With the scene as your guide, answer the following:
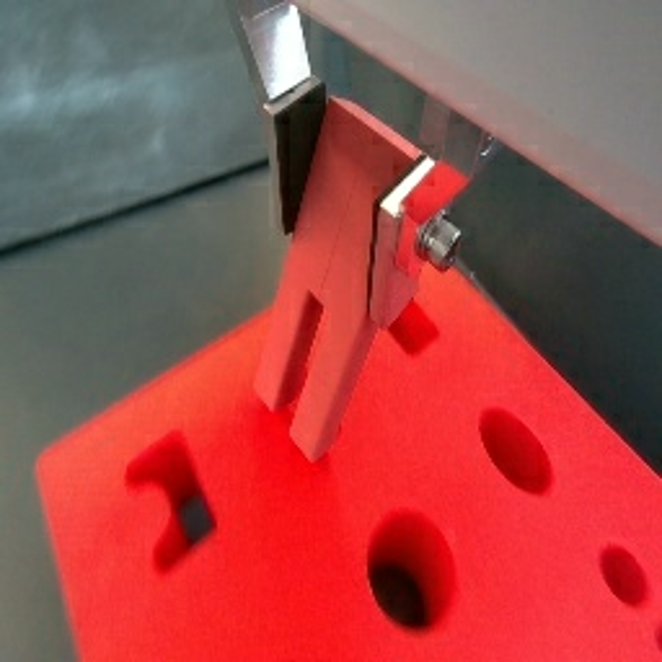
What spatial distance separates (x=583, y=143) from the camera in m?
0.06

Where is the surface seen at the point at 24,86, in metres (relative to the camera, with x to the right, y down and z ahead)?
(-0.230, -0.141, 0.308)

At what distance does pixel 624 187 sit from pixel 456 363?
6.21 inches

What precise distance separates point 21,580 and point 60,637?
3.2 centimetres

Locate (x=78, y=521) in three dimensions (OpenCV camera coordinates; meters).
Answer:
(-0.100, 0.058, 0.163)

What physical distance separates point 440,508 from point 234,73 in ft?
1.09

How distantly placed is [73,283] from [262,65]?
0.802 feet

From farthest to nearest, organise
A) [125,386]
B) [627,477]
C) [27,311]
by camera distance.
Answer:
[27,311] → [125,386] → [627,477]

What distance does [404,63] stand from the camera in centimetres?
7.7

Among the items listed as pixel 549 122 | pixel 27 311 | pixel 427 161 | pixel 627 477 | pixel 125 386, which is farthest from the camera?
pixel 27 311

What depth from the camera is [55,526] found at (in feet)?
0.53

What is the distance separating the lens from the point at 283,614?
0.493ft

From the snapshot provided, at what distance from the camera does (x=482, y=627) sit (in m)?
0.15

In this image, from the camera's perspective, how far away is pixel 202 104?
0.36m

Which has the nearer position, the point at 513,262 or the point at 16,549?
the point at 16,549

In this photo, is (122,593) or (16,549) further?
(16,549)

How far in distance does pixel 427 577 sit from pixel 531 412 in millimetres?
80

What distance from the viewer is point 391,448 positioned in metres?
0.19

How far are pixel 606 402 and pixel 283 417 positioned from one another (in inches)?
8.14

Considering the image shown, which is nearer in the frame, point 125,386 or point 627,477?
point 627,477

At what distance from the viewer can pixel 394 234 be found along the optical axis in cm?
10.6

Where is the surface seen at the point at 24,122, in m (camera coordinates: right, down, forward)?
(-0.230, -0.120, 0.308)

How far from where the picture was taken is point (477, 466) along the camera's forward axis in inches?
7.26
